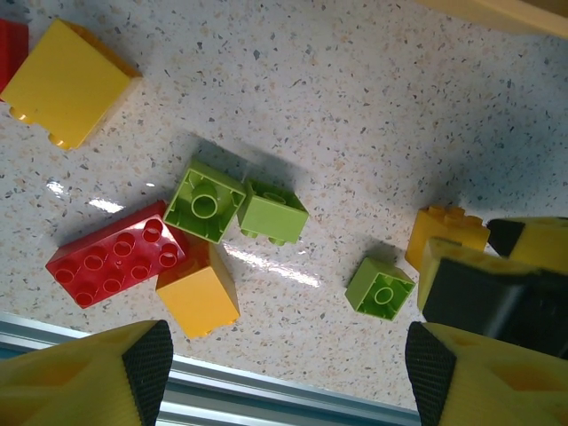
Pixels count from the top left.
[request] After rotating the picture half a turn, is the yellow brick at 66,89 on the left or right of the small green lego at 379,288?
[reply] right
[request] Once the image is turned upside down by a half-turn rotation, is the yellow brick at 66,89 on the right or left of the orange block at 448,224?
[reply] right
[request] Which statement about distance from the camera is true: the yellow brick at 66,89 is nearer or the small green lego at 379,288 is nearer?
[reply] the yellow brick is nearer
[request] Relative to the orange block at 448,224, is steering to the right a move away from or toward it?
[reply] toward
